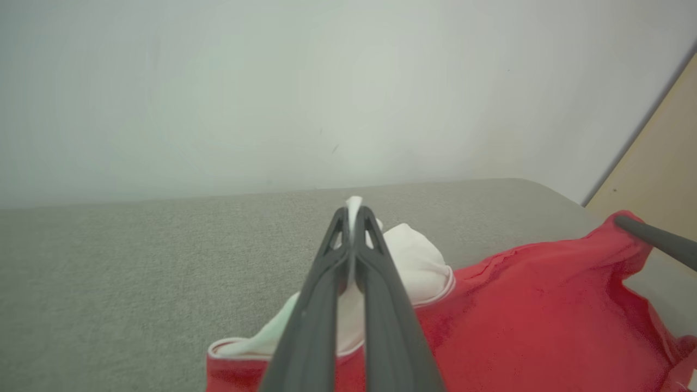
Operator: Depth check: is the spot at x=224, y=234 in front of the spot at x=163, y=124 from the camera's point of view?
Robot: yes
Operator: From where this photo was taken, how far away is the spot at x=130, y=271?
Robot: 20.1 cm
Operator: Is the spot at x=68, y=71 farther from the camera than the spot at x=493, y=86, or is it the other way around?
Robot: the spot at x=493, y=86
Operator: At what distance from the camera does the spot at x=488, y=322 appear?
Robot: 23.7 cm
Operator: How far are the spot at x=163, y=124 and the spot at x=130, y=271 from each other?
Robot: 26.4 cm
